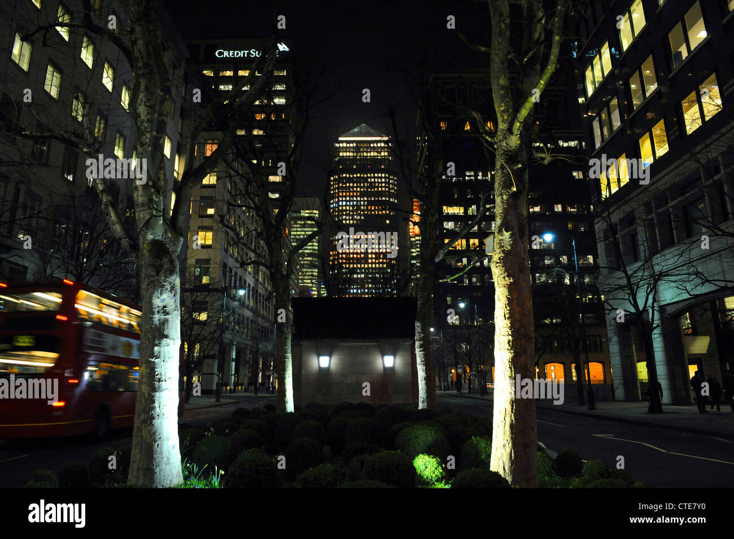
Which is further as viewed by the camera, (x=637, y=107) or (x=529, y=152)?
(x=637, y=107)

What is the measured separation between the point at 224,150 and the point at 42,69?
93.1 ft

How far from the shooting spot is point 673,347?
27.9 metres

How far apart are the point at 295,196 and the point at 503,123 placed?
1171 centimetres

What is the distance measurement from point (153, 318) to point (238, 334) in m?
60.8

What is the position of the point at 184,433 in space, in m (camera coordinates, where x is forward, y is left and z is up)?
(8.33, 3.46, -3.12)

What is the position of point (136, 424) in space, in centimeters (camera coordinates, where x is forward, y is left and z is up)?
(571, 299, -202)

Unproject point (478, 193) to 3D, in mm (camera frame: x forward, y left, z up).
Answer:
(22609, -5740, 3923)

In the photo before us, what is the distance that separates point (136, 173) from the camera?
622 cm

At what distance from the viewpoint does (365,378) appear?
22688 millimetres

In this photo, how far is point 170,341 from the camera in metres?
6.03

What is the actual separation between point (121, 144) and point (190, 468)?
3861 cm

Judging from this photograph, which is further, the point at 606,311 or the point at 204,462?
the point at 606,311

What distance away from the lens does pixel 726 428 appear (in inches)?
611

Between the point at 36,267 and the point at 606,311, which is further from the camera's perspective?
the point at 606,311

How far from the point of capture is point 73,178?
30.5 metres

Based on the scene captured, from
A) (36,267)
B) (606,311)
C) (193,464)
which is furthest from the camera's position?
(606,311)

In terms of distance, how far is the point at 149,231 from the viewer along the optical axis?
616 centimetres

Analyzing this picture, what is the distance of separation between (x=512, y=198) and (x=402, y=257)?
34.3 m

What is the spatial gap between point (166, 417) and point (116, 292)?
28.7m

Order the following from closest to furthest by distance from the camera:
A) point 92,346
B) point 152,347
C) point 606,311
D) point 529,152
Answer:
point 152,347, point 529,152, point 92,346, point 606,311

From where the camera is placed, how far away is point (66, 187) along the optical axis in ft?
95.8

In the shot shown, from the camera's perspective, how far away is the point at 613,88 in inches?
1287
